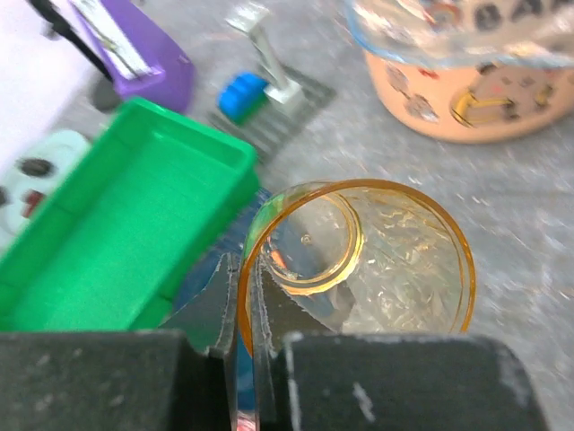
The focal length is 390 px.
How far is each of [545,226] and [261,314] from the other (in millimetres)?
346

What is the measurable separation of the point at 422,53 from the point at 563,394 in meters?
0.265

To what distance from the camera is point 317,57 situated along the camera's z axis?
1.736 feet

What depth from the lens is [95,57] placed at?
1.970ft

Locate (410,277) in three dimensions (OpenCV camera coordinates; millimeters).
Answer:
(49, 25, 160)

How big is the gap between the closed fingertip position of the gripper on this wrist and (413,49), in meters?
0.230

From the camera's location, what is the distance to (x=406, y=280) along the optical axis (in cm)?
16.0

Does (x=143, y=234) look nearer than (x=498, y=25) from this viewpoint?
No

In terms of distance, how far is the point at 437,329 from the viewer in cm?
15.3

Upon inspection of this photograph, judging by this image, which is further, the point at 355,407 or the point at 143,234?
the point at 143,234

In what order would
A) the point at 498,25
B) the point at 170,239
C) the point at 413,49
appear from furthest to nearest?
the point at 170,239 → the point at 413,49 → the point at 498,25

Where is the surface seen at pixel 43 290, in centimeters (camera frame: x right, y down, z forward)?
(-33.3, 10.3, 49.7)

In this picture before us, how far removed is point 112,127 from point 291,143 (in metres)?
0.250

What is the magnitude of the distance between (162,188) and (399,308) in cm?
41.7

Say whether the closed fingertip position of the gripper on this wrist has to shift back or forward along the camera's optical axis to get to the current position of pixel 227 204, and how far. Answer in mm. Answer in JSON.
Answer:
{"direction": "forward", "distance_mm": 261}

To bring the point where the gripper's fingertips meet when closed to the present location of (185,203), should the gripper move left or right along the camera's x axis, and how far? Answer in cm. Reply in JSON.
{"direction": "left", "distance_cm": 11.5}

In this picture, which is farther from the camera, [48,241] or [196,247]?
[48,241]

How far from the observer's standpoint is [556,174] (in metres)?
0.367

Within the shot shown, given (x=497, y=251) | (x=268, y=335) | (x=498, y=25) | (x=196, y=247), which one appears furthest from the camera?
(x=196, y=247)

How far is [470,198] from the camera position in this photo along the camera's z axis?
1.248 feet

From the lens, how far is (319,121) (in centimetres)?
47.8

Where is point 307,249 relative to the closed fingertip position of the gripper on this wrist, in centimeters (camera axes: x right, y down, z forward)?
(2.4, -0.3, 1.8)

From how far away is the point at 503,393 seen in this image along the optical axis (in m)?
0.033

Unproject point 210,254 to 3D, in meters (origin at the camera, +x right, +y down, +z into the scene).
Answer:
(-0.083, 0.042, 0.410)

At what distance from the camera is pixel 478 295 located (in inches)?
13.42

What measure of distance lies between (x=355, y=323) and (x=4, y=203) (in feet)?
0.793
